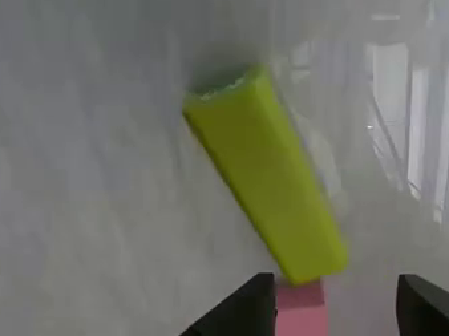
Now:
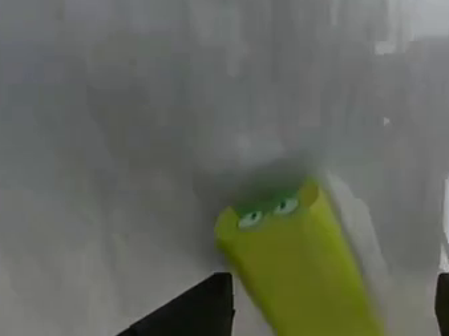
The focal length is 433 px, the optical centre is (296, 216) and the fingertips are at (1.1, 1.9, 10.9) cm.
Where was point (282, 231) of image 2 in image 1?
[230, 105]
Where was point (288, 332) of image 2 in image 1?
[243, 190]
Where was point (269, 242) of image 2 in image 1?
[221, 115]
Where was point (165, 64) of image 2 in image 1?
out of view
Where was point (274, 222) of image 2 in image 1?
[224, 96]
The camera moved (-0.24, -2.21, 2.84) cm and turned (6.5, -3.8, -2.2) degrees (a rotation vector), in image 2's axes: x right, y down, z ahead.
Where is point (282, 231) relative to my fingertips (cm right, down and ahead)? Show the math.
Same point in image 1: (230, 105)
Lens distortion: small
With the camera's turn undone = (230, 105) rotated by (-6.5, 3.8, 2.2) degrees = (264, 155)
Parallax in y = 155 − 231 = -76 px
Pixels from centre = 155 − 216 = -61 px
Depth = (focal length × move down − pixels from centre × move ahead) ÷ parallax = (433 × (-2.21) − (-61) × 2.84) ÷ (-76) = (-956.93 − (-173.24)) ÷ (-76) = -783.69 ÷ (-76) = 10.3 cm
Right of the camera = (x − centre x) × depth ÷ focal length = (282 − 296) × 10.3 ÷ 433 = -0.3 cm
Down from the camera = (y − centre y) × depth ÷ focal length = (231 − 216) × 10.3 ÷ 433 = 0.4 cm
From the fingertips = (right, down, depth) − fingertips = (-0.3, 0.4, 10.3) − (1.1, 1.9, 10.9) = (-1.4, -1.5, -0.6) cm
If I closed now, would that point be between the fingertips? maybe
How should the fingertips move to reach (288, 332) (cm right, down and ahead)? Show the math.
Same point in image 1: (243, 190)
Lens distortion: small
With the camera's turn undone = (243, 190) rotated by (-6.5, 3.8, 2.2) degrees = (272, 238)
Parallax in y = 238 − 332 = -94 px
Pixels from centre = 238 − 216 = 22 px
Depth = (focal length × move down − pixels from centre × move ahead) ÷ parallax = (433 × (-2.21) − 22 × 2.84) ÷ (-94) = (-956.93 − 62.48) ÷ (-94) = -1019.41 ÷ (-94) = 10.8 cm
Right of the camera = (x − centre x) × depth ÷ focal length = (288 − 296) × 10.8 ÷ 433 = -0.2 cm
Down from the camera = (y − centre y) × depth ÷ focal length = (332 − 216) × 10.8 ÷ 433 = 2.9 cm
From the fingertips = (right, down, depth) − fingertips = (-0.2, 2.9, 10.8) − (1.1, 1.9, 10.9) = (-1.3, 1.0, -0.1) cm
If I closed now, would that point be between the fingertips? maybe
